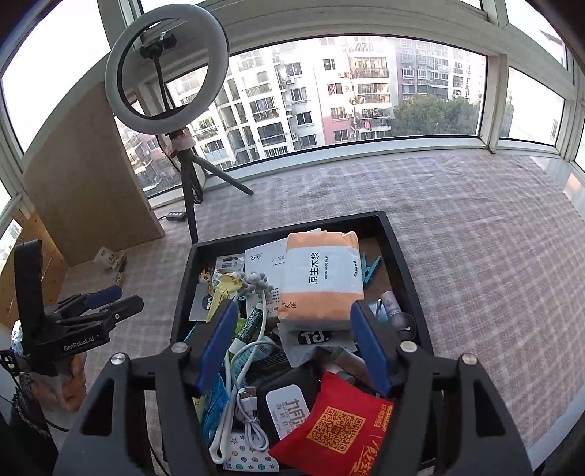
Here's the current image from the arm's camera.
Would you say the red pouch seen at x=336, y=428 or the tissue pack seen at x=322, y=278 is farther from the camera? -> the tissue pack
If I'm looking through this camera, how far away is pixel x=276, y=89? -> 42.4 cm
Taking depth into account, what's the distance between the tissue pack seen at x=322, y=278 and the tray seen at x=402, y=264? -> 11.7 cm
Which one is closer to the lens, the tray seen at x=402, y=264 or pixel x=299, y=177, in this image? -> the tray seen at x=402, y=264
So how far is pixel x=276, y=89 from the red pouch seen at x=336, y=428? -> 58.2 cm
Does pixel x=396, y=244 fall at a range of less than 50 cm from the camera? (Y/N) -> Y
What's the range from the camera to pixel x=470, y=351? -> 20.3 cm
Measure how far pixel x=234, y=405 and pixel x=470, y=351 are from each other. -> 30.0 cm
